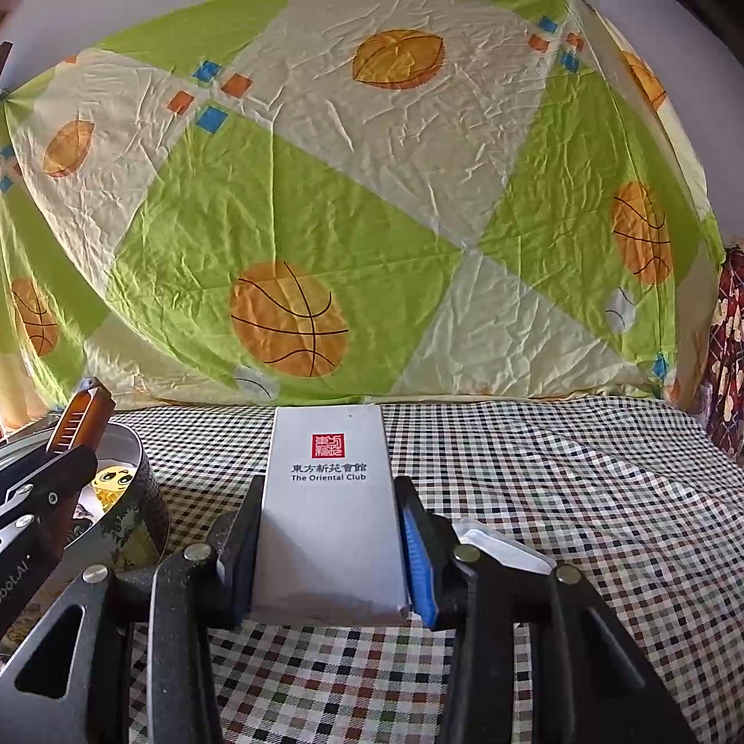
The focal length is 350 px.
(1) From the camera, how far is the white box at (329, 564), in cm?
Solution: 8.7 cm
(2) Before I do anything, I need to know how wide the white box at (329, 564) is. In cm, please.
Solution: 4.0 cm
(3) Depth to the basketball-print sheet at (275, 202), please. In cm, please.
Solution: 39.9 cm
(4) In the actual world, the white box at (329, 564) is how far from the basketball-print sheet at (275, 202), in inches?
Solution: 17.0 in
